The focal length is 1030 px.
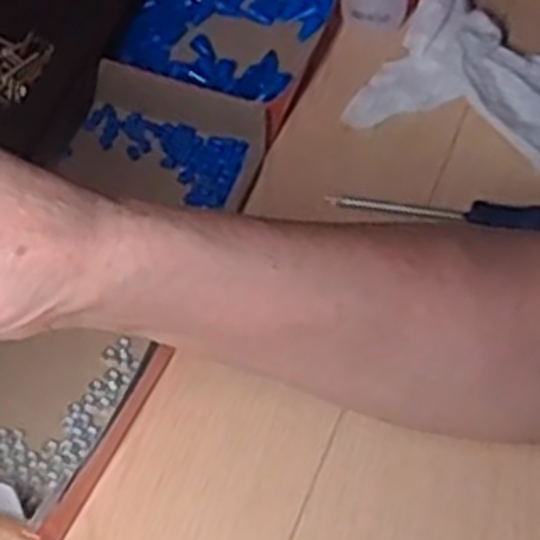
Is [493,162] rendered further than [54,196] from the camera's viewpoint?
Yes

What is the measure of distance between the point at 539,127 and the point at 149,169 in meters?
0.206

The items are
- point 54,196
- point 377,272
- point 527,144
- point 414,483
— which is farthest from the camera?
point 527,144

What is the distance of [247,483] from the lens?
463mm

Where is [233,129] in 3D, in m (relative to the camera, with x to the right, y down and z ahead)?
(-0.019, -0.074, 0.546)

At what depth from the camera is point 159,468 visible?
0.464 metres

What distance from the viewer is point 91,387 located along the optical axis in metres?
0.481

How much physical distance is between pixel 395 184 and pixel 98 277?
0.926ft

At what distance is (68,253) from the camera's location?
300mm

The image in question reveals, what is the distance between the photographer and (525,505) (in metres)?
0.455

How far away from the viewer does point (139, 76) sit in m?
0.540

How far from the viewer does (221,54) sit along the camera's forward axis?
588 millimetres

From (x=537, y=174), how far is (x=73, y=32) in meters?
0.262

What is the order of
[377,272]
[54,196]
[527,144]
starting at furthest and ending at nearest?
[527,144], [377,272], [54,196]

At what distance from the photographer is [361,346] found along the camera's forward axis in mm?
372

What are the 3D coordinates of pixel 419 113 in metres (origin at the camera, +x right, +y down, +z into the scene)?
(0.079, -0.083, 0.562)

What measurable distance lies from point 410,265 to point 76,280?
0.421 feet

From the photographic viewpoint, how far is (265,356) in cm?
37.1

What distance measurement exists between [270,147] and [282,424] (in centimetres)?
15.5

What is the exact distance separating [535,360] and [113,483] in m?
0.192

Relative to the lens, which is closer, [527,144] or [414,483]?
[414,483]

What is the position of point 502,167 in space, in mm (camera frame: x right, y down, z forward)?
(120, -53, 549)
